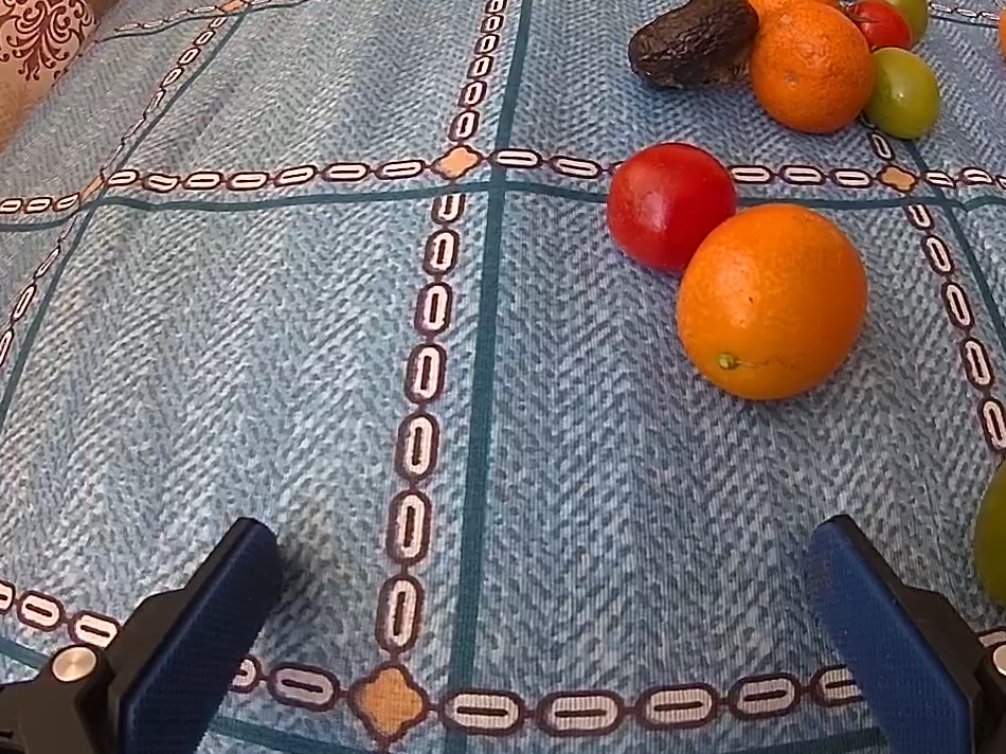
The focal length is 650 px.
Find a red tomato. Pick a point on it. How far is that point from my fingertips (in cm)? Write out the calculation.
Where the fingertips would meet: at (534, 515), depth ~ 13.1 cm
Red tomato: at (668, 203), depth ~ 13.3 cm
Ahead = object depth - fingertip depth = 13.3 - 13.1 = 0.2 cm
Right of the fingertips ~ 2.8 cm
Down from the fingertips ~ -6.5 cm
Total distance = sqrt(ahead**2 + right**2 + down**2) = sqrt(0.2**2 + 2.8**2 + (-6.5)**2) = 7.1 cm
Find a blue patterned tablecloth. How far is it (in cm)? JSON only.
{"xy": [290, 328], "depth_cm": 14.1}
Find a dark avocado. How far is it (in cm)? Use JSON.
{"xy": [693, 39], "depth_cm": 16.3}
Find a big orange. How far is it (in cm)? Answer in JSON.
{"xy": [772, 302], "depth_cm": 11.0}
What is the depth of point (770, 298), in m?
0.111
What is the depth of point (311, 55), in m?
0.212
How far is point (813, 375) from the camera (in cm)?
11.6
